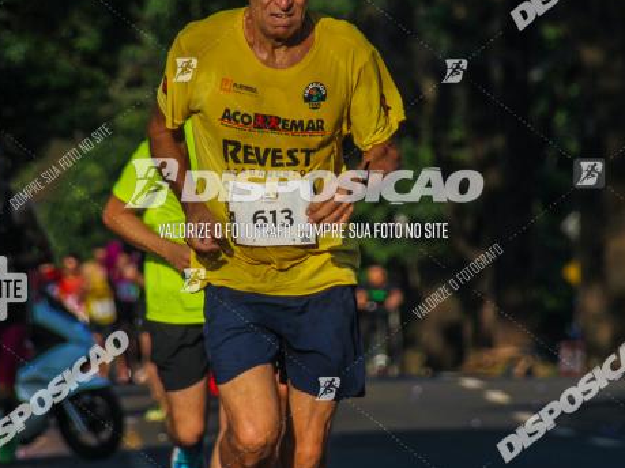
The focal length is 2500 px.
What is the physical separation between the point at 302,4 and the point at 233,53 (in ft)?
0.86

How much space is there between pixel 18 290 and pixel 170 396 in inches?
201

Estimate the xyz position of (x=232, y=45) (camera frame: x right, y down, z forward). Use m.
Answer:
(-0.25, -0.58, 7.66)

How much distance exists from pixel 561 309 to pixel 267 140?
51.7 meters

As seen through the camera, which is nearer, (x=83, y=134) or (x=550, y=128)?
(x=83, y=134)

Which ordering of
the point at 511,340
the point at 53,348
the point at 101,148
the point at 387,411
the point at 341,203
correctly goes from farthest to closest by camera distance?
the point at 101,148, the point at 511,340, the point at 387,411, the point at 53,348, the point at 341,203

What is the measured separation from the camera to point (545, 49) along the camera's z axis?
43.5 m

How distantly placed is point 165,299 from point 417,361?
33.0 m

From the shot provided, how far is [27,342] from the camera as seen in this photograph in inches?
663

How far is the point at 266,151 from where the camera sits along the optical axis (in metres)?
7.62

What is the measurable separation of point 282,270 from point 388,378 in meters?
20.6

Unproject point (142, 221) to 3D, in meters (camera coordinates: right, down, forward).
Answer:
(-0.69, -0.05, 10.08)

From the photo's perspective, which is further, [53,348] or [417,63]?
[417,63]

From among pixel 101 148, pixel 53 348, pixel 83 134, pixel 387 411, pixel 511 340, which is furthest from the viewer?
pixel 101 148

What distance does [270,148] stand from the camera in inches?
300

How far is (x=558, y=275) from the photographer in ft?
189

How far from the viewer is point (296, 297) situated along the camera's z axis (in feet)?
25.3

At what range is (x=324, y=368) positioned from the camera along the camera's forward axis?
25.2ft

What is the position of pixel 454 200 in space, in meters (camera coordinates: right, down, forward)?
(2.40, -0.56, 42.24)

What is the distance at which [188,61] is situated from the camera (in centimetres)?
768

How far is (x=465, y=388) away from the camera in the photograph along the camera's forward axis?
2548cm

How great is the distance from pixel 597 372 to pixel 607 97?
33.3 feet

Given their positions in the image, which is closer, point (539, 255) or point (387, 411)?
point (387, 411)
